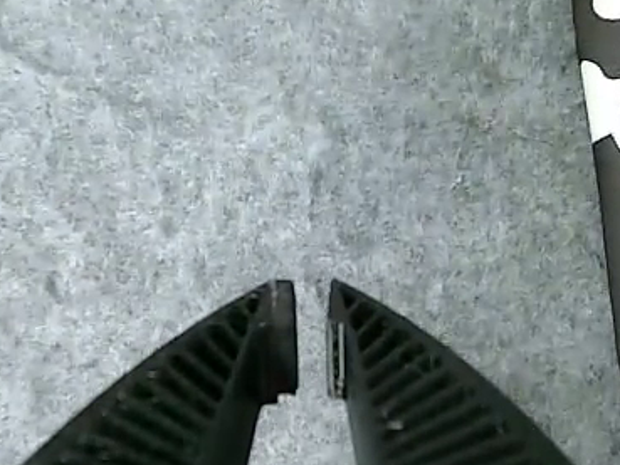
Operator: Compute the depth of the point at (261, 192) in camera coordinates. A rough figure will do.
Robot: 205mm
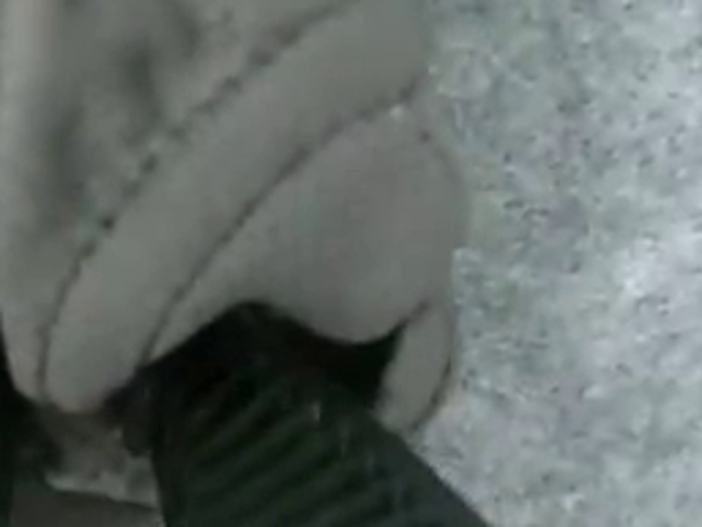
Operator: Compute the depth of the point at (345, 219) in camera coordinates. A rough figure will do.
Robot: 121mm
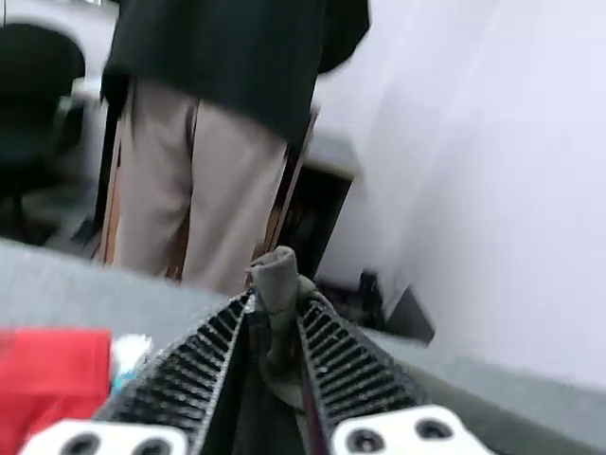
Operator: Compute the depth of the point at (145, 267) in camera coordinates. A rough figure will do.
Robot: 963mm
